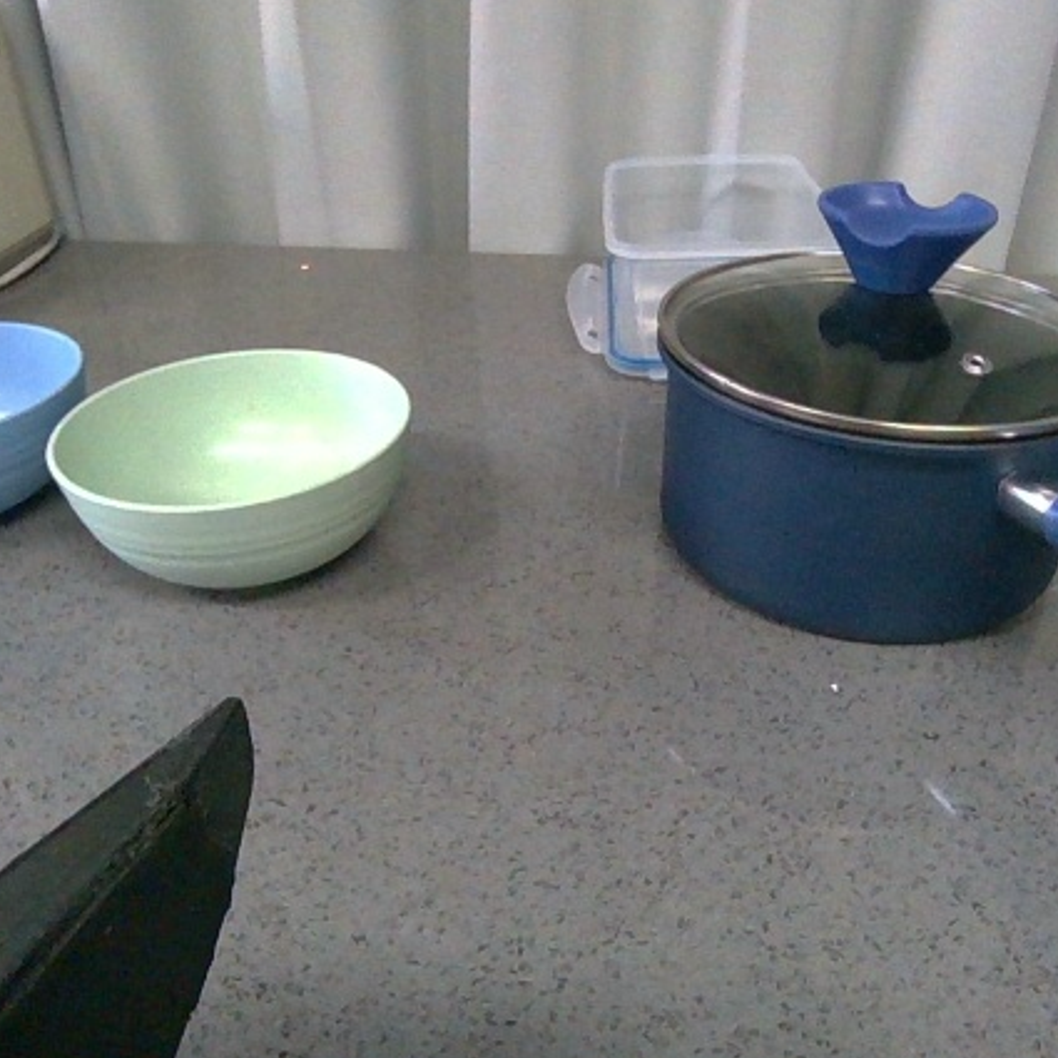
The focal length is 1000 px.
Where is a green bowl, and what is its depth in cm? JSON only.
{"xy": [227, 469], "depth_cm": 44.1}
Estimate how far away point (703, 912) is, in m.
0.263
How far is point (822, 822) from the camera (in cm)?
28.9
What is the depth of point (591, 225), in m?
0.761
